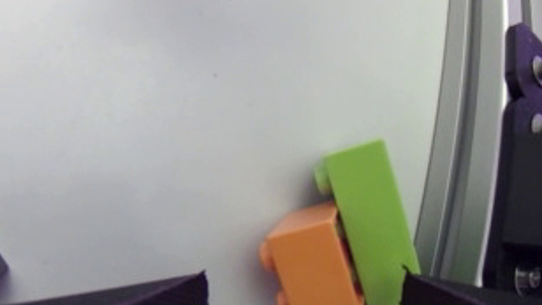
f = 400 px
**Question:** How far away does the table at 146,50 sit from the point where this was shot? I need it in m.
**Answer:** Approximately 0.125 m.

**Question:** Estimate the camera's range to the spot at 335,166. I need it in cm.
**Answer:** Approximately 11.7 cm.

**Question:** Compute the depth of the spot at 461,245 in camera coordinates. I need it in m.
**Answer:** Approximately 0.134 m.

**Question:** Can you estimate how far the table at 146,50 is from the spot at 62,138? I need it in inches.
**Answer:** Approximately 1.5 in.

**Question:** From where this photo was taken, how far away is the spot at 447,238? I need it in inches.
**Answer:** Approximately 5.8 in.

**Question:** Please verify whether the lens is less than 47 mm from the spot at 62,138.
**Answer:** No.

